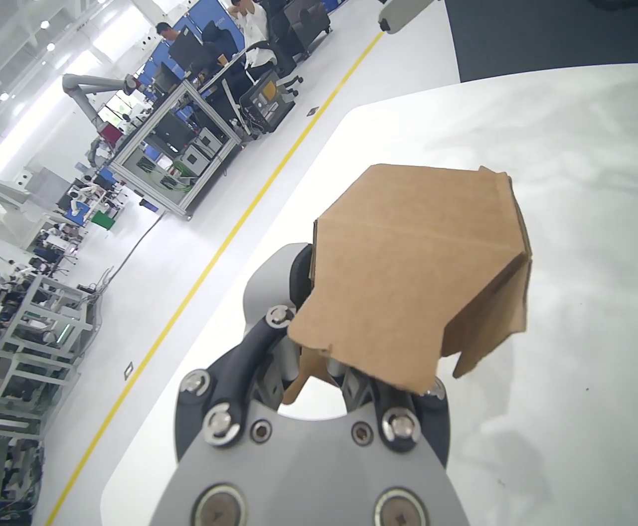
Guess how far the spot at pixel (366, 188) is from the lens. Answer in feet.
I'd say 0.4 ft.

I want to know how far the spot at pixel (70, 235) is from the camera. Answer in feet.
It's about 20.5 ft away.

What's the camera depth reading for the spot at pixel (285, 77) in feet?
Roughly 11.1 ft from the viewpoint.

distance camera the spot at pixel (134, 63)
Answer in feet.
I'd estimate 16.4 ft.

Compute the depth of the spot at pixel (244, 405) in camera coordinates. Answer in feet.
About 0.2 ft from the camera.

